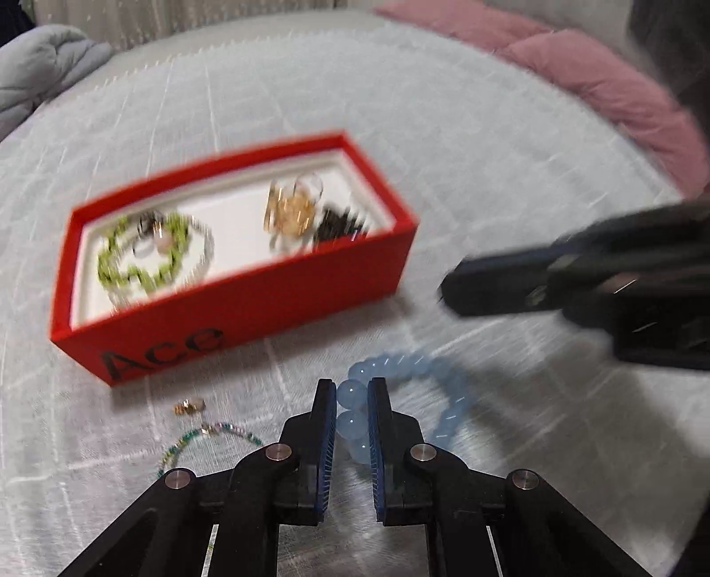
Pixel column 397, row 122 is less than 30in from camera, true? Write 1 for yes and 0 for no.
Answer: 1
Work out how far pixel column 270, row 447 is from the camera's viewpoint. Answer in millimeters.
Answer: Around 80mm.
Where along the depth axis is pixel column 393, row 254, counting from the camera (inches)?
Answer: About 6in from the camera.
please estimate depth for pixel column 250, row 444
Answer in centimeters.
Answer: It's 14cm away.
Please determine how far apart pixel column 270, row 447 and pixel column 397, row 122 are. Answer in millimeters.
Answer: About 354mm apart.
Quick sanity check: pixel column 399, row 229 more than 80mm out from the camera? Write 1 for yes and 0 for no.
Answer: 1
